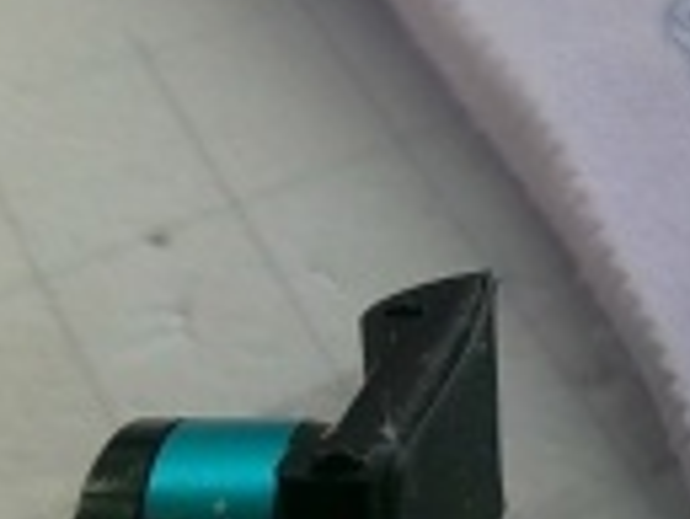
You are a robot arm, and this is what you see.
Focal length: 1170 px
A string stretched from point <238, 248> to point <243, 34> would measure 30 millimetres.
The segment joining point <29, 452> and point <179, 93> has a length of 45 millimetres.
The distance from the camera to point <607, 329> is 103 millimetres.
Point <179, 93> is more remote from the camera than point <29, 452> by 25 millimetres.
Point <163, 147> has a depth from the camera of 135 millimetres.
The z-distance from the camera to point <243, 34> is 144 millimetres.
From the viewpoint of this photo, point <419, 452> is 73 millimetres away.
